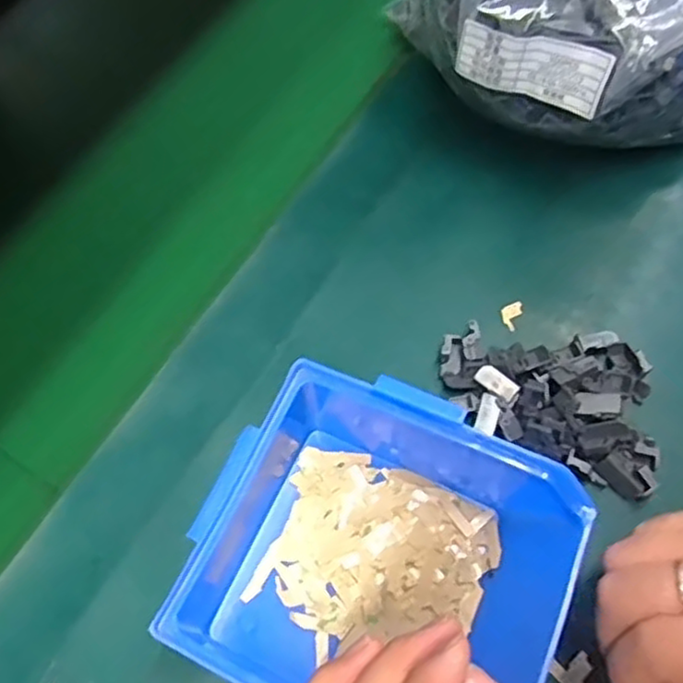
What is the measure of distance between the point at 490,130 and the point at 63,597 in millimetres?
336

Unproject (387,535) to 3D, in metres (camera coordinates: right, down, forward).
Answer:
(0.020, 0.088, 0.314)

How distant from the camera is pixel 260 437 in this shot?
275 mm

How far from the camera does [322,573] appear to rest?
308mm

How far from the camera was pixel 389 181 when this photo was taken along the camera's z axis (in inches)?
15.81

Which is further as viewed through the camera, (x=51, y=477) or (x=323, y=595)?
(x=51, y=477)

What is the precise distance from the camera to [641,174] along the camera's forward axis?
0.420 metres

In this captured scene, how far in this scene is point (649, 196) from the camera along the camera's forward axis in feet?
1.359

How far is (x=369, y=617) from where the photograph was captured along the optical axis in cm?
30.0

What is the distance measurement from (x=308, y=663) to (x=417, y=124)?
0.300 metres

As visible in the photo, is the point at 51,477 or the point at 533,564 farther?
the point at 51,477

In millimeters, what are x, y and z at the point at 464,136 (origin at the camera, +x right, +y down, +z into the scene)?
(72, -120, 414)

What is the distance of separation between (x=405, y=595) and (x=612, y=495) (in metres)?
0.109

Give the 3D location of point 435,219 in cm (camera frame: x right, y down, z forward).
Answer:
(5.2, -6.8, 39.2)

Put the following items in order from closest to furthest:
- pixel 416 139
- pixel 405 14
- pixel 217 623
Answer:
pixel 217 623
pixel 416 139
pixel 405 14

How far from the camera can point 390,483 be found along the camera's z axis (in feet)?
1.066

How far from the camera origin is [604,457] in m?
0.327

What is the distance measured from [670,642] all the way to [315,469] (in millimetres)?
162

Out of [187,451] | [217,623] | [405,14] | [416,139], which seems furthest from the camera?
[405,14]

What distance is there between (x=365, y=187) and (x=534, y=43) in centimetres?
11.6

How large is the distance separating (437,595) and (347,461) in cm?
7.2

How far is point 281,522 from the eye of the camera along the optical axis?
32.1cm

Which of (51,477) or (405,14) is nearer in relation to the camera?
(51,477)
